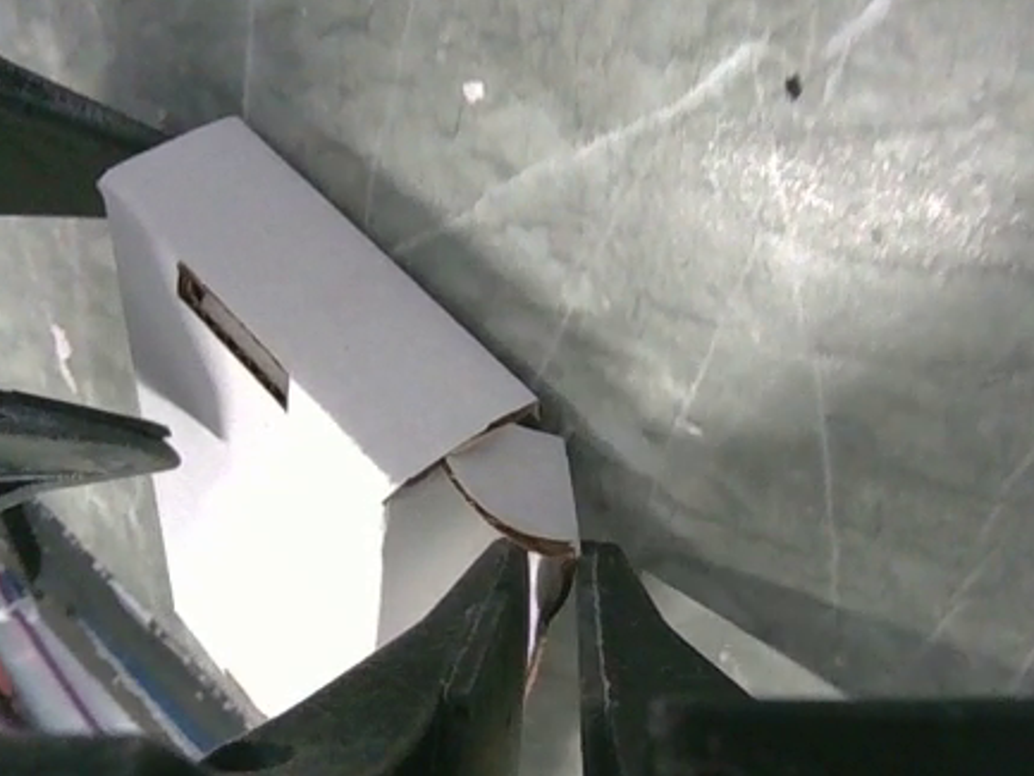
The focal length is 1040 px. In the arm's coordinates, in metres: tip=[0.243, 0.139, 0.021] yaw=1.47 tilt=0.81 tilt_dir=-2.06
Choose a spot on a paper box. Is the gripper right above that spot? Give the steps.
Paper box: pixel (368, 462)
Spot straight below the gripper: (612, 524)
Gap right in the image ≈ -0.017 m
Gap up in the image ≈ 0.018 m
Image right, in the arm's axes = (cos(yaw), sin(yaw)) = (cos(1.47), sin(1.47)) = (0.101, 0.995)
Image up, in the arm's axes = (-sin(yaw), cos(yaw)) = (-0.995, 0.101)
Move = gap right × image right + gap up × image up = -0.017 × (0.101, 0.995) + 0.018 × (-0.995, 0.101) = (-0.020, -0.015) m
New position = tip + move = (0.243, 0.139) + (-0.020, -0.015) = (0.223, 0.124) m
Length of the move = √((-0.020)² + (-0.015)²) = 0.025 m
Lined up (within 0.02 m)? 0.025 ≥ 0.02, so no
